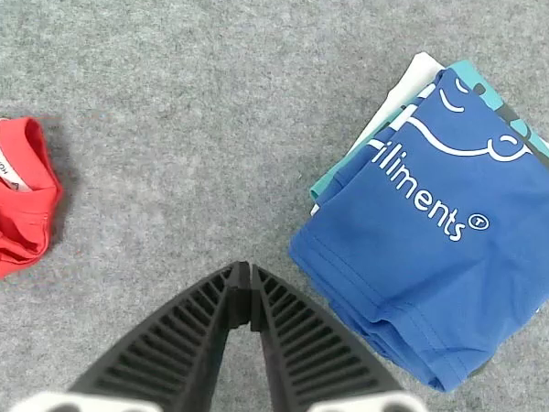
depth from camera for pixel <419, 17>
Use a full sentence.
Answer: The estimated depth of pixel <419, 17> from the camera is 13.4 inches.
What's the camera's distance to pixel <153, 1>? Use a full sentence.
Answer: The depth at pixel <153, 1> is 12.3 inches.
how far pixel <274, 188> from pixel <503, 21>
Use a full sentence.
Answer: The segment joining pixel <274, 188> and pixel <503, 21> has a length of 9.6 inches.
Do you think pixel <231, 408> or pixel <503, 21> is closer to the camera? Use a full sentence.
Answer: From the camera's viewpoint, the closer of pixel <231, 408> and pixel <503, 21> is pixel <231, 408>.
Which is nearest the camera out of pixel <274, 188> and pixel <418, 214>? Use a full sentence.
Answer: Depth-wise, of pixel <274, 188> and pixel <418, 214>, the nearer is pixel <418, 214>.
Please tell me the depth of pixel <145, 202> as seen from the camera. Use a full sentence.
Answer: From where the picture was taken, pixel <145, 202> is about 11.6 inches away.
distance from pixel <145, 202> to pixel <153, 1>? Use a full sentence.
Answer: The distance of pixel <145, 202> from pixel <153, 1> is about 6.0 inches.
